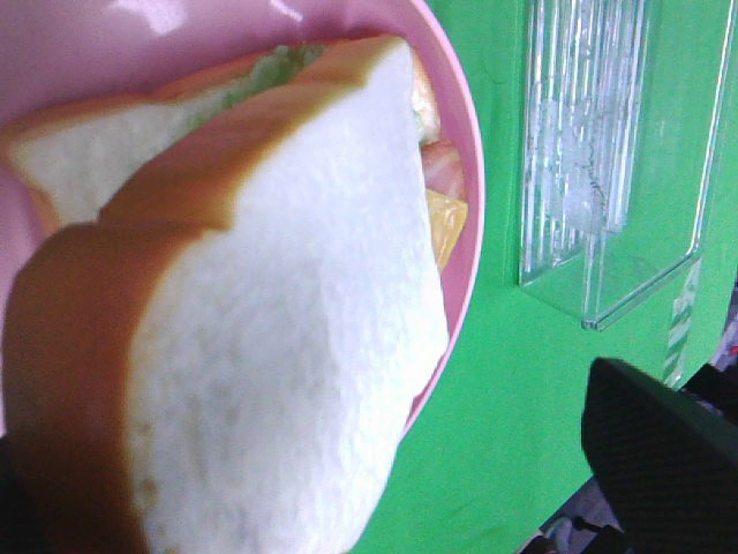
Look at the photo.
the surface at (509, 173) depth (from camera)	0.302 meters.
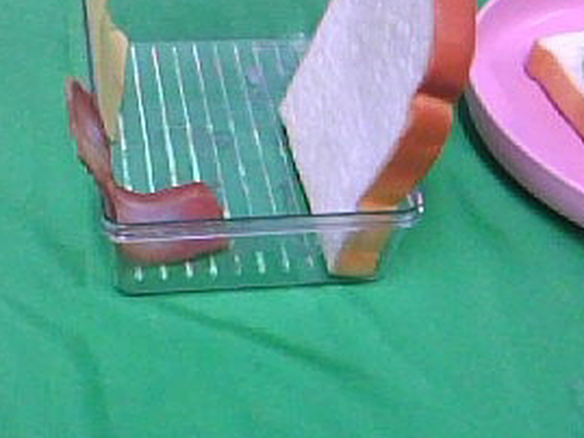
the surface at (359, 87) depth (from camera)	0.457 meters.
